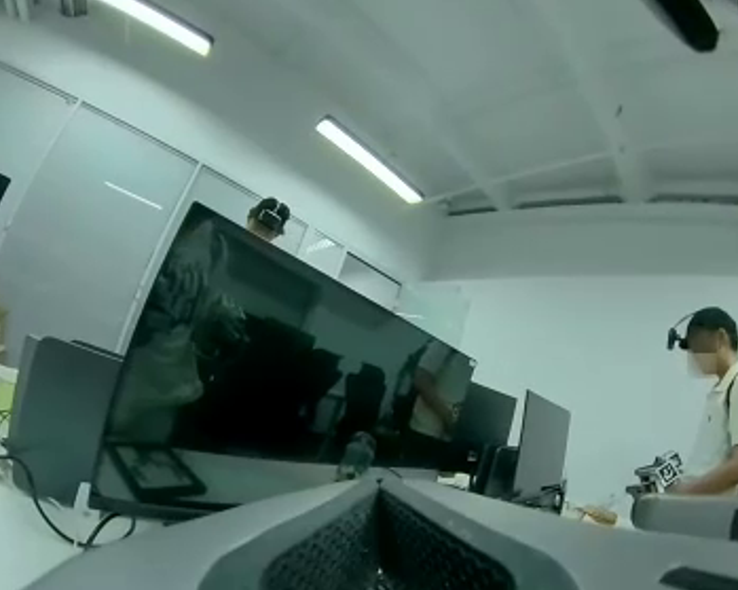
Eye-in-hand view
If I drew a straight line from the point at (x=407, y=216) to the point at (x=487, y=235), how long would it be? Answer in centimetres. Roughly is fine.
98
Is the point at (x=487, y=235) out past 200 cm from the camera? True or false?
true
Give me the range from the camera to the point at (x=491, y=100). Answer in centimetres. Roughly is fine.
243
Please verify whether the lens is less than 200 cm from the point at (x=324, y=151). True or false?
false
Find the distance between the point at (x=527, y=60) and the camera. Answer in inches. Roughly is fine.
77
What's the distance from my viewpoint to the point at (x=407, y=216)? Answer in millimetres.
3837
